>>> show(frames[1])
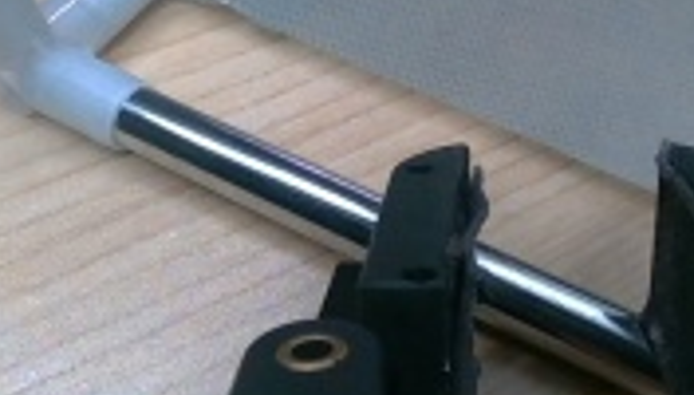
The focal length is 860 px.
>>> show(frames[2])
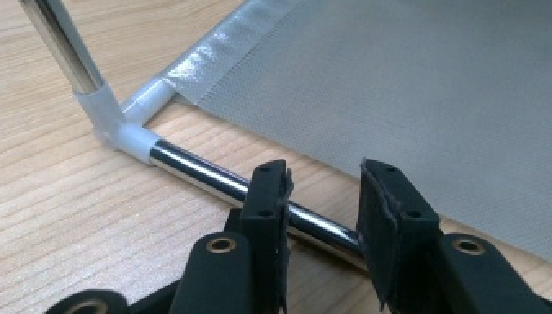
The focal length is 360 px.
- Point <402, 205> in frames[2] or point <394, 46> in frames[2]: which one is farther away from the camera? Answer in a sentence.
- That's point <394, 46> in frames[2].
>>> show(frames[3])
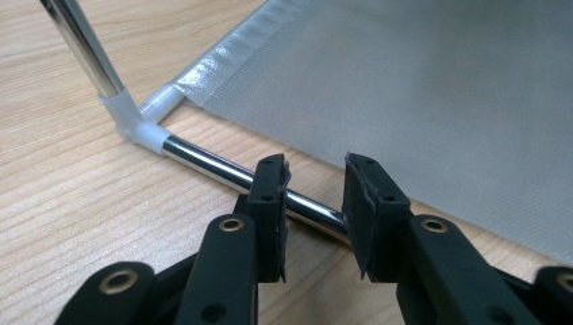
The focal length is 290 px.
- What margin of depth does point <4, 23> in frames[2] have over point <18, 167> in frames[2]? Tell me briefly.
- 59mm farther.
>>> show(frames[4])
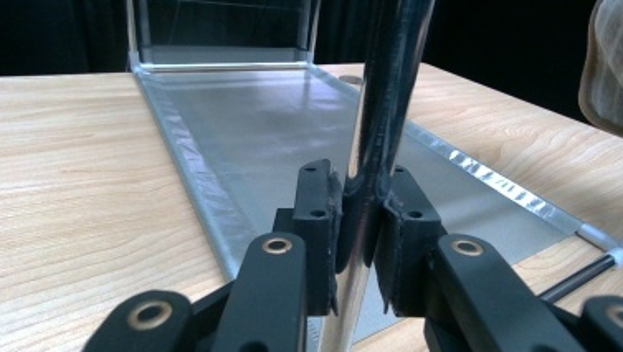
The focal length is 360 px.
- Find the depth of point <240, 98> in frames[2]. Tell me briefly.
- Depth: 156mm.
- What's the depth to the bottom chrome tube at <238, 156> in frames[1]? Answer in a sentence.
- The bottom chrome tube at <238, 156> in frames[1] sits about 130mm away.
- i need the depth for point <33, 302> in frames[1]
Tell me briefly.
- 126mm.
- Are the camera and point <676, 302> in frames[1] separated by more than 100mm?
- nope
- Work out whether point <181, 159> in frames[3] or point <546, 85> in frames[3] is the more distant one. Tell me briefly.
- Looks like point <546, 85> in frames[3].
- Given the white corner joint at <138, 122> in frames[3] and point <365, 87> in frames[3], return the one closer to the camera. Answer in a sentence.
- The white corner joint at <138, 122> in frames[3] is the nearer one.
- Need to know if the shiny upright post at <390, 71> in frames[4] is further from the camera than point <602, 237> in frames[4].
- nope
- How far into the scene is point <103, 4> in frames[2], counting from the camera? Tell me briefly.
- Maybe 206mm.
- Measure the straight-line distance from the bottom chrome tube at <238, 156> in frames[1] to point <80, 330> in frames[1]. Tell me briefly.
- Somewhere around 32mm.
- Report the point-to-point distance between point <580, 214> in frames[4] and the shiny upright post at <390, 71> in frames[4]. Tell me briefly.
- Close to 344mm.
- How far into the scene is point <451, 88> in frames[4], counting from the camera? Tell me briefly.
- Maybe 609mm.
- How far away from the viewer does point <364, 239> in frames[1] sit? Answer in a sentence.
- I'd estimate 111mm.
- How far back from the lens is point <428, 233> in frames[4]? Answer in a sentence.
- I'd say 68mm.
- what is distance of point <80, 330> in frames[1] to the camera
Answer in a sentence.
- The depth is 123mm.
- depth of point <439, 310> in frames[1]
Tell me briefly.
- Around 71mm.
